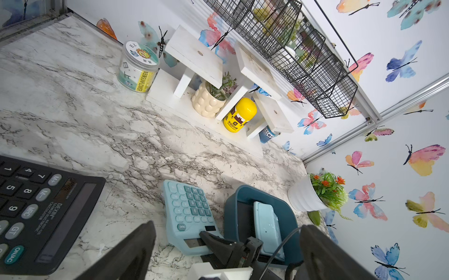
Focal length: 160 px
can u tell if the black calculator is left or right of gripper
Return JSON.
Answer: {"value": "left"}
Tell the distance of the fingers tips to the dark teal storage box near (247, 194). Report lengths in cm. Return JSON.
Answer: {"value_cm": 36.4}
If the end effector travels 22 centimeters straight along where it's pointed, does it stop short of the black calculator? Return JSON.
Answer: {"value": false}
